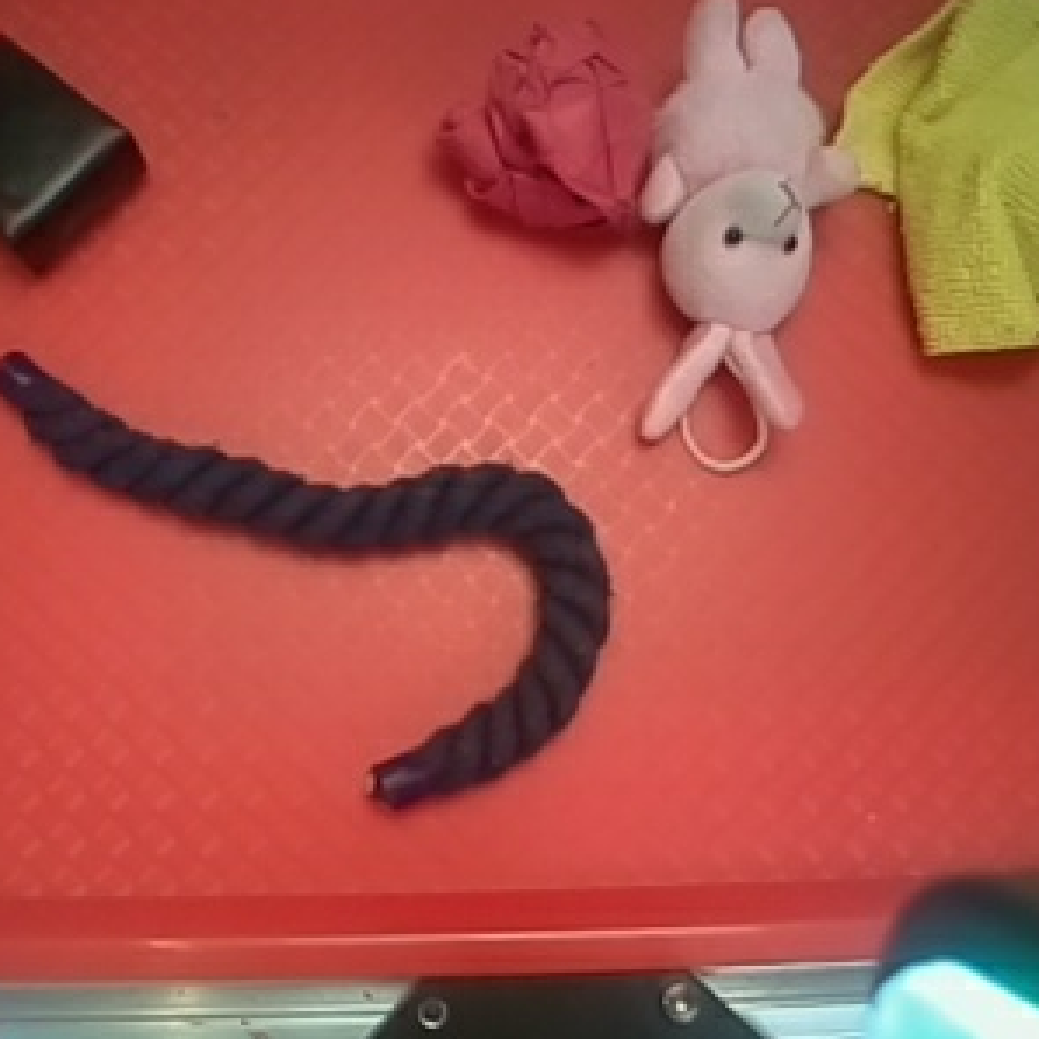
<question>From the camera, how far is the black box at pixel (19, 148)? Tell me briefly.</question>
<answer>The z-distance from the camera to the black box at pixel (19, 148) is 0.283m.</answer>
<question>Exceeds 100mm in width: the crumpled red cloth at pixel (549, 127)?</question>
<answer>No.</answer>
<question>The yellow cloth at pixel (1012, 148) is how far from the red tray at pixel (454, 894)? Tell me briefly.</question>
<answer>The red tray at pixel (454, 894) and the yellow cloth at pixel (1012, 148) are 0.231m apart.</answer>
